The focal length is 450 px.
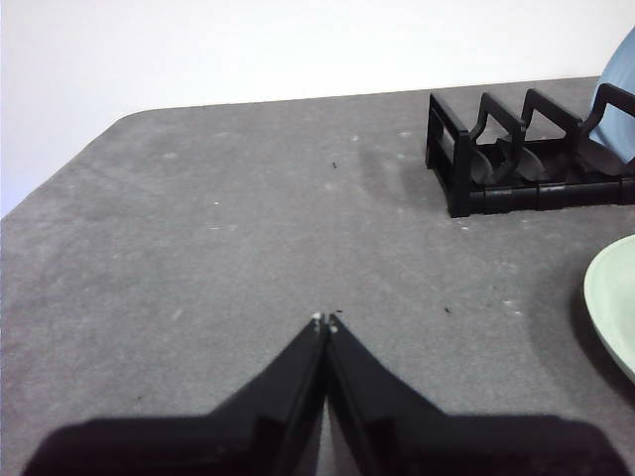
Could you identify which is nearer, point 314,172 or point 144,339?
point 144,339

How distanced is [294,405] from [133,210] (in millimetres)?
419

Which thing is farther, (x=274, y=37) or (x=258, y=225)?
(x=274, y=37)

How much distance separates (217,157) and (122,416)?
36.7 cm

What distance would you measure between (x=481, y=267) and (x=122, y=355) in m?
0.26

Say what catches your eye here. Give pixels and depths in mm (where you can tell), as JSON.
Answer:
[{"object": "rack", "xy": [496, 158]}, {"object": "green plate", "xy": [615, 307], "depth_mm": 280}]

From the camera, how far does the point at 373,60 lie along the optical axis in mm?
721

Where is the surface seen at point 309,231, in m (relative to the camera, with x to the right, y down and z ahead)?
(-0.014, -0.006, 0.396)

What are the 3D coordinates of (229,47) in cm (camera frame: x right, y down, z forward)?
(-14.9, -29.9, 70.6)

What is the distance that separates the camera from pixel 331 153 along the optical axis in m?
0.54

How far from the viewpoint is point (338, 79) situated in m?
0.74

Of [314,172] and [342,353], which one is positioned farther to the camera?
[314,172]

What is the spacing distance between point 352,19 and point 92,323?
1.900 feet

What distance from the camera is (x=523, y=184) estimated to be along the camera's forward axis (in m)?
0.40

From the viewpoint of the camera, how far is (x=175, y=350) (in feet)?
0.94

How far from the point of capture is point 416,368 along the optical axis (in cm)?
26.2

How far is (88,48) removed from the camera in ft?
2.30

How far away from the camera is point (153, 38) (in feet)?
2.28
